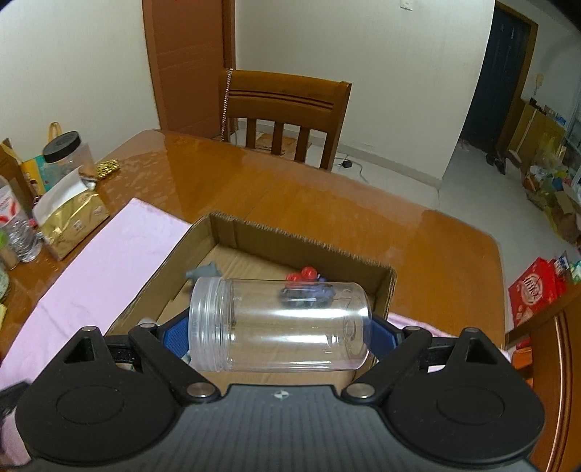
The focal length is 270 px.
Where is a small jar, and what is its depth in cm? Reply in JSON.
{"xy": [245, 325], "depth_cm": 11.0}
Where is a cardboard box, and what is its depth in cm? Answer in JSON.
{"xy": [245, 249], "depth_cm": 37.4}
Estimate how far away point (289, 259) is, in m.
0.352
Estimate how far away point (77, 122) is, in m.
0.882
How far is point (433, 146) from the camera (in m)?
1.611
